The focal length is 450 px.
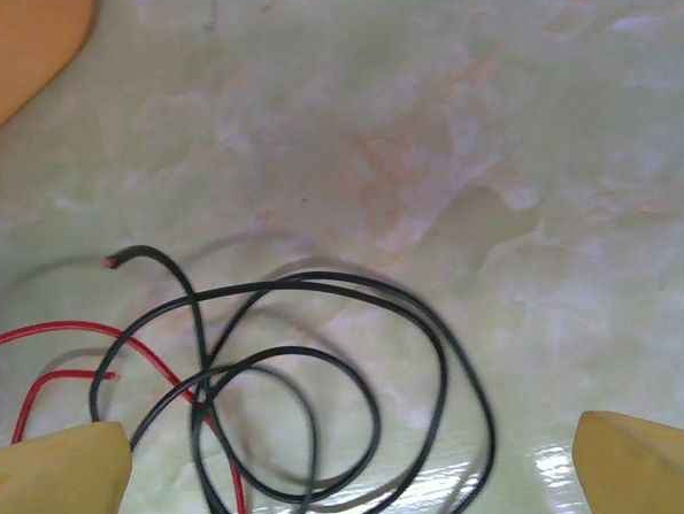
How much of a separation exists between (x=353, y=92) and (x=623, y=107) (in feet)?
0.34

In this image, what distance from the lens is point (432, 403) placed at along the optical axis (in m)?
0.17

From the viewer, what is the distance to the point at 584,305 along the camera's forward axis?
6.62 inches

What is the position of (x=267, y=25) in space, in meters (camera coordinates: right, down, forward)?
(-0.031, -0.096, 0.185)

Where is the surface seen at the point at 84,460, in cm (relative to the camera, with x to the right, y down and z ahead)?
(-4.7, 3.7, 8.0)

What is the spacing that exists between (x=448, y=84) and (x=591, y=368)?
12.2 cm

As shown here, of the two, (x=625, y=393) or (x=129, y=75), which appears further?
(x=129, y=75)

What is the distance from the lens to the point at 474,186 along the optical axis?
174 millimetres

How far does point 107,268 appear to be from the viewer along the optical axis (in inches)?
7.57

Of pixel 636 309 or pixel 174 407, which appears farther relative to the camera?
pixel 174 407

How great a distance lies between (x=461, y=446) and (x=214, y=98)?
17.3 cm

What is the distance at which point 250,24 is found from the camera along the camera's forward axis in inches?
7.34

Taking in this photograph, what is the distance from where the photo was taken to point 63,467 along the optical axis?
0.244 feet

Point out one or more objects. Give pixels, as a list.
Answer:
- red strand (63,325)

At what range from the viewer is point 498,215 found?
0.17 m

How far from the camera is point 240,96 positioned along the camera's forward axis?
186mm

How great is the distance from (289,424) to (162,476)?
60 mm
